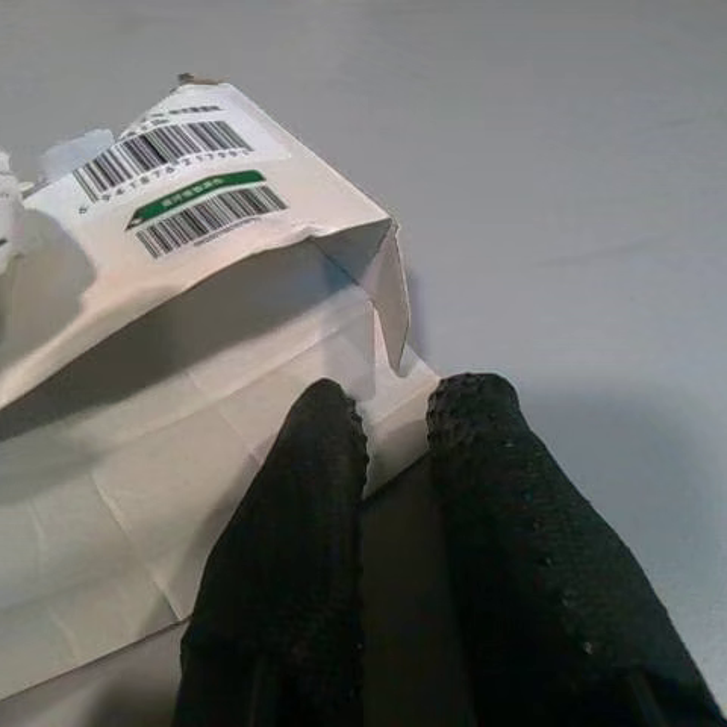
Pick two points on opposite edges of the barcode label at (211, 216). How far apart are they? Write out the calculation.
Real size ~ 2.6 cm
Edges: (143, 243), (274, 193)
Apparent size = sqrt((274 - 143)**2 + (243 - 193)**2) = 140 px
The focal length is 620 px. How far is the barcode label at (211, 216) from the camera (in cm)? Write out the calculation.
Depth = focal length * real size / apparent size = 620 * 2.6 / 140 = 11.5 cm
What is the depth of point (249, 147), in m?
0.123
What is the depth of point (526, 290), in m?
0.130
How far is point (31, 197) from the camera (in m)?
0.119
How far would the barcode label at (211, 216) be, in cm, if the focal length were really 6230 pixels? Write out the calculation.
Depth = focal length * real size / apparent size = 6230 * 2.6 / 140 = 115.7 cm
